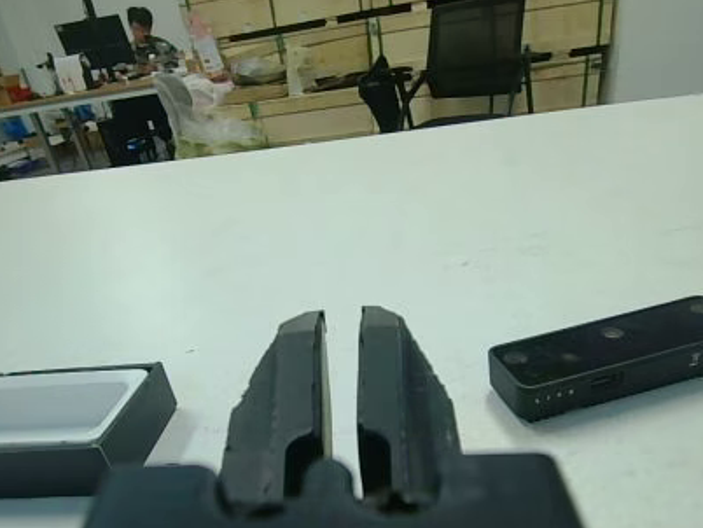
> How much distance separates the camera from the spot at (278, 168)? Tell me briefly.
Relative to the camera, the spot at (278, 168) sits at a depth of 22.8 in.
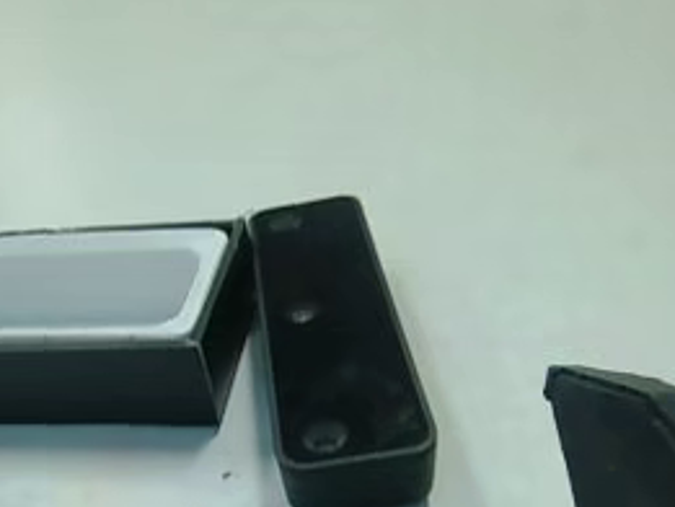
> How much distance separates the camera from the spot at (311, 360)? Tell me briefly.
Relative to the camera, the spot at (311, 360) sits at a depth of 5.6 in.
